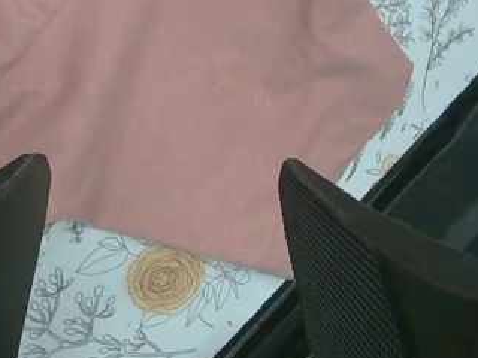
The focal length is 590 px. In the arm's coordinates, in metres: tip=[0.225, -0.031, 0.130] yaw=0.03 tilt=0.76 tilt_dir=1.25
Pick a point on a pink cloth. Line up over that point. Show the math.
Pink cloth: pixel (127, 5)
Going straight down, the gripper lands at: (79, 94)
Offset right in the image ~ 0.022 m
Offset up in the image ~ 0.039 m
Image right, in the arm's axes = (cos(yaw), sin(yaw)) = (cos(0.03), sin(0.03)) = (1.000, 0.030)
Image up, in the arm's axes = (-sin(yaw), cos(yaw)) = (-0.030, 1.000)
Move = offset right * image right + offset up * image up = 0.022 * (1.000, 0.030) + 0.039 * (-0.030, 1.000) = (0.021, 0.040) m
Target = tip + move = (0.225, -0.031) + (0.021, 0.040) = (0.246, 0.009) m
Length of the move = sqrt(0.021**2 + 0.040**2) = 0.045 m
Lined up before the move (within 0.02 m)? 0.045 >= 0.02, so no
